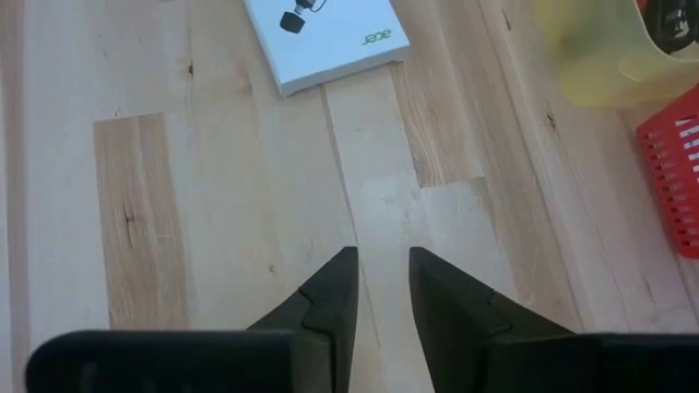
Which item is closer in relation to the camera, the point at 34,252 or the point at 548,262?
the point at 34,252

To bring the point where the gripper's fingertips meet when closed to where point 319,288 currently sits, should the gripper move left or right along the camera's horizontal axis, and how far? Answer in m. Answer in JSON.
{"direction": "left", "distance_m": 0.017}

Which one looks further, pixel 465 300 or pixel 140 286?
pixel 140 286

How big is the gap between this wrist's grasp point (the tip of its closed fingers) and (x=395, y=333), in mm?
103

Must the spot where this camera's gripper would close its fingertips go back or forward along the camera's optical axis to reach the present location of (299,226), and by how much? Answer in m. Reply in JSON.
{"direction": "forward", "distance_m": 0.091}

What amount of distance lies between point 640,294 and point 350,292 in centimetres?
23.2

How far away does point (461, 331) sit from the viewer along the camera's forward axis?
0.224ft

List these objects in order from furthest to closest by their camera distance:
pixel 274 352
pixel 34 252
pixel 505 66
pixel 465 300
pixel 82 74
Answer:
pixel 505 66 > pixel 82 74 > pixel 34 252 > pixel 465 300 > pixel 274 352

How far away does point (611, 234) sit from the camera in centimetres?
22.4

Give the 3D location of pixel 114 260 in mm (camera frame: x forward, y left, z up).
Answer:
(185, 124, -32)

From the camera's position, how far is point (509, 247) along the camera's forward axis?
0.214 m

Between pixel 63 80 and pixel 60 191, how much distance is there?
0.215 feet

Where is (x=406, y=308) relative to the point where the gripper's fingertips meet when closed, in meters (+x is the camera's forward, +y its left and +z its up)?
(0.090, -0.021, -0.043)

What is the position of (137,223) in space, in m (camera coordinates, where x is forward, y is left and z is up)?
(0.190, 0.115, -0.013)

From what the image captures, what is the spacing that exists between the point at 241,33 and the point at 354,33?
0.071 m

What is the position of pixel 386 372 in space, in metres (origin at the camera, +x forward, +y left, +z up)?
(0.190, -0.019, -0.094)

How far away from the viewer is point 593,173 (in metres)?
0.232

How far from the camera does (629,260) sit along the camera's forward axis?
0.729 feet

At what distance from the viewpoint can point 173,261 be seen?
188 millimetres

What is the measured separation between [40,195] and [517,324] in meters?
0.231

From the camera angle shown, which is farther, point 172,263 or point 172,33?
point 172,33

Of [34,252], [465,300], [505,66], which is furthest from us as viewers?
[505,66]

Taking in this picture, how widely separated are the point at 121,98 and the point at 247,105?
0.071 meters

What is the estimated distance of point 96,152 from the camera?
195mm

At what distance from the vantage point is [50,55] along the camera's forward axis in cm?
20.3

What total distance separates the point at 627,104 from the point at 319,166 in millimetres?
212

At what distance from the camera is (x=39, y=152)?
7.52 inches
